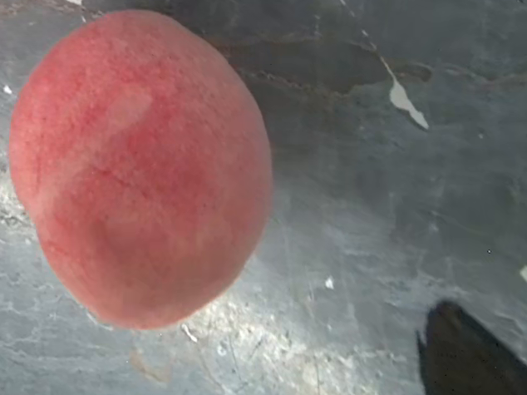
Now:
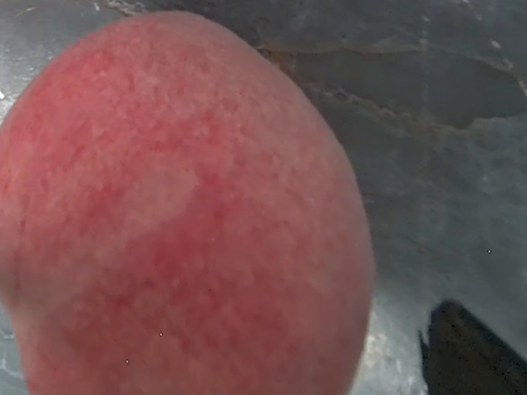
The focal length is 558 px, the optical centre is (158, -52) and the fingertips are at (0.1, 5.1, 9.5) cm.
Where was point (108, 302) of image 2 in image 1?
[98, 173]
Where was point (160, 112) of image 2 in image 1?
[129, 61]
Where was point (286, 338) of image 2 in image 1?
[206, 187]
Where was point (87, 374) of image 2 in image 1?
[85, 221]
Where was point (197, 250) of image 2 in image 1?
[152, 138]
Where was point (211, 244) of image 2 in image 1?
[161, 134]
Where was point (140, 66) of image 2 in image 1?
[116, 36]
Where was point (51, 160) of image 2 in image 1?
[61, 93]
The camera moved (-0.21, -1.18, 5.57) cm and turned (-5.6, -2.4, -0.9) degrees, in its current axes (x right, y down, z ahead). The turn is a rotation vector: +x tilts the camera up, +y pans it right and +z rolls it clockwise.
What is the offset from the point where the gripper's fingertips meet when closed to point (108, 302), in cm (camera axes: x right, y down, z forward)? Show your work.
Match in image 1: (98, 173)
Lens distortion: small
With the camera's turn undone = (98, 173) rotated by (5.6, 2.4, 0.9) degrees = (120, 110)
Disparity in y = 110 - 302 = -192 px
Pixels from centre = 110 - (-52) = 162 px
Depth = (focal length * move down - pixels from centre * move ahead) / disparity = (558 * (-1.18) - 162 * 5.57) / (-192) = (-658.44 - 902.34) / (-192) = -1560.78 / (-192) = 8.1 cm
Right of the camera: about -0.7 cm
Down from the camera: about 4.8 cm
From the fingertips = (right, down, depth) - fingertips = (-0.7, 4.8, 8.1) - (0.1, 5.1, 9.5) = (-0.8, -0.3, -1.4) cm
Between the fingers? yes
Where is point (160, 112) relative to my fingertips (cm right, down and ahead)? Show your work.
Match in image 1: (129, 61)
Lens distortion: small
With the camera's turn undone = (129, 61) rotated by (5.6, 2.4, 0.9) degrees = (151, 5)
Disparity in y = 5 - 112 = -107 px
Pixels from centre = 5 - (-52) = 57 px
Depth = (focal length * move down - pixels from centre * move ahead) / disparity = (558 * (-1.18) - 57 * 5.57) / (-107) = (-658.44 - 317.49) / (-107) = -975.93 / (-107) = 9.1 cm
Right of the camera: about 0.0 cm
Down from the camera: about 2.5 cm
From the fingertips = (right, down, depth) - fingertips = (0.0, 2.5, 9.1) - (0.1, 5.1, 9.5) = (-0.1, -2.6, -0.4) cm
Between the fingers? no
